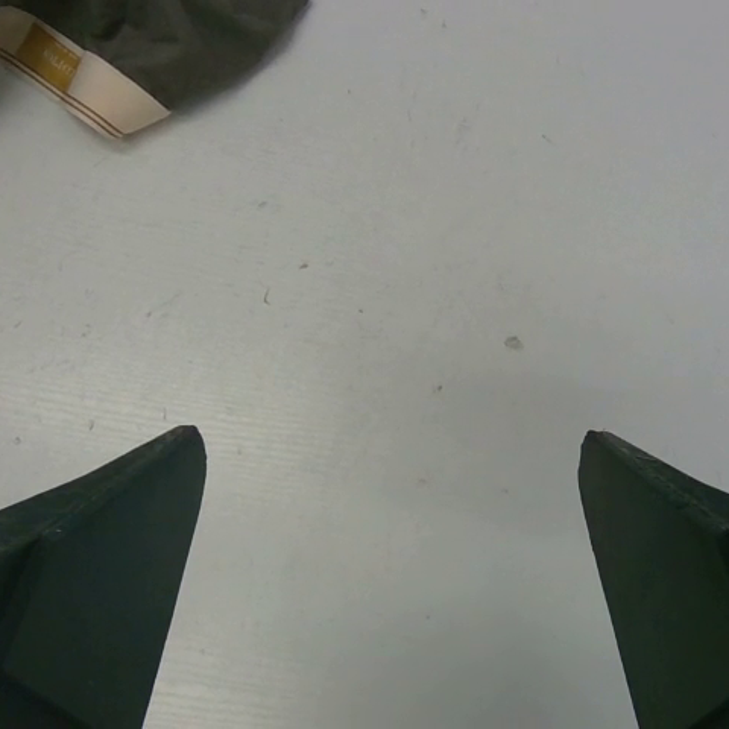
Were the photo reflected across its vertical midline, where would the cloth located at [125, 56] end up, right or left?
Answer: right
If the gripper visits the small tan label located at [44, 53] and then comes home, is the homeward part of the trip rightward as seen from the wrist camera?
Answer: yes
